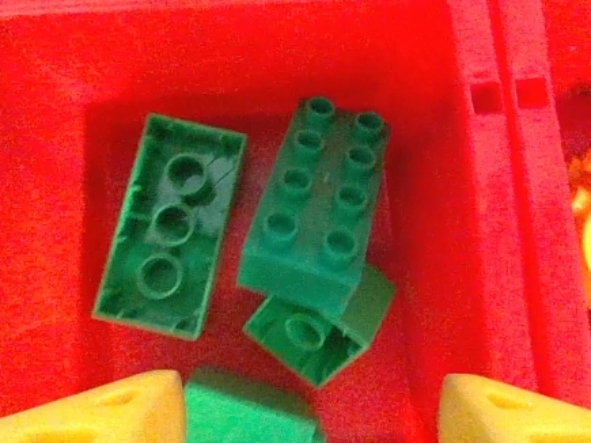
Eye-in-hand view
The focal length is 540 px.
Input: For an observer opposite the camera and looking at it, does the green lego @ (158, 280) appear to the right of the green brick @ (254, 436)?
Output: Yes.
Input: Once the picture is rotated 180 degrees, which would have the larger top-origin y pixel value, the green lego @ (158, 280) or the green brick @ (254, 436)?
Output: The green lego.
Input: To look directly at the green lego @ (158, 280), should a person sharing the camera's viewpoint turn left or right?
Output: Left.
